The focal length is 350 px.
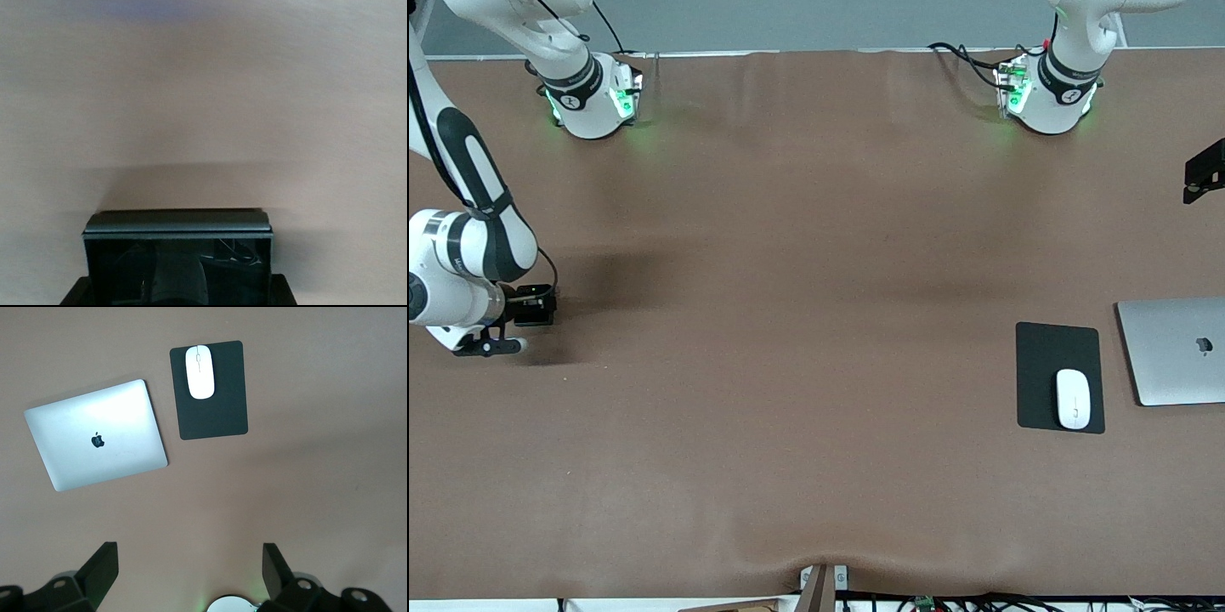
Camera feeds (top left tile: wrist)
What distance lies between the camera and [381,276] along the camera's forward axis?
0.506 feet

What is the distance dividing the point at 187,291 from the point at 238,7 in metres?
0.10

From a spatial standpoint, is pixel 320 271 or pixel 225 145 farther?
pixel 320 271

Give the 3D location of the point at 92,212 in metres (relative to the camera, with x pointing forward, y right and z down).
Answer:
(0.141, -0.045, 0.024)

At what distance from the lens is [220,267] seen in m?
0.13

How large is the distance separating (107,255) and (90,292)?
0.03 m

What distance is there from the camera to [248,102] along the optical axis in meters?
0.12

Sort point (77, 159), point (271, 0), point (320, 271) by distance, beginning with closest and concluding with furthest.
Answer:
point (271, 0) < point (77, 159) < point (320, 271)

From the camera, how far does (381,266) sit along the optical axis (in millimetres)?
152

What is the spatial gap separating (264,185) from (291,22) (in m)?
0.06

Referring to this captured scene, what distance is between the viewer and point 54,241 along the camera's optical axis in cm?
14.7

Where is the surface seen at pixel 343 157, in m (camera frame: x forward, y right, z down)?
(0.132, 0.052, 0.002)

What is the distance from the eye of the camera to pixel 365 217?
14.2 cm

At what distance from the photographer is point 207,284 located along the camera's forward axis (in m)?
0.13

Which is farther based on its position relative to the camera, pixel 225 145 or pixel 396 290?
pixel 396 290

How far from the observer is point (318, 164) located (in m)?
0.13

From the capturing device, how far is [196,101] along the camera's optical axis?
0.405 ft

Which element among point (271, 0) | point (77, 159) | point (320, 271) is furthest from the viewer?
point (320, 271)

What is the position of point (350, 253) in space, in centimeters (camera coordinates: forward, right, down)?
(14.9, 6.3, 4.3)

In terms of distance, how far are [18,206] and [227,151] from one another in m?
0.09

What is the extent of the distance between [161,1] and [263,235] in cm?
8.6

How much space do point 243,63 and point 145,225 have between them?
0.07 meters

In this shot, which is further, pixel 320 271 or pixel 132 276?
pixel 320 271
